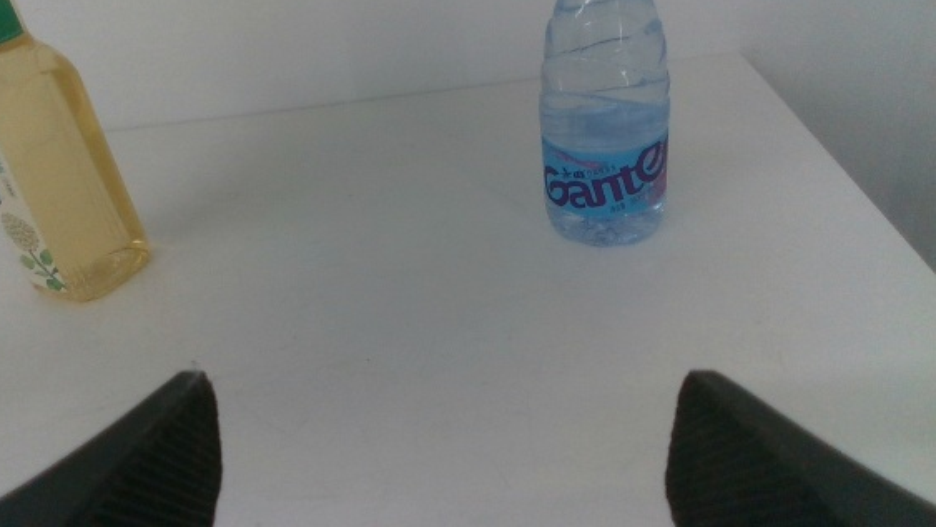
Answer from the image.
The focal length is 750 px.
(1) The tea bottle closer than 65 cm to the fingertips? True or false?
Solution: true
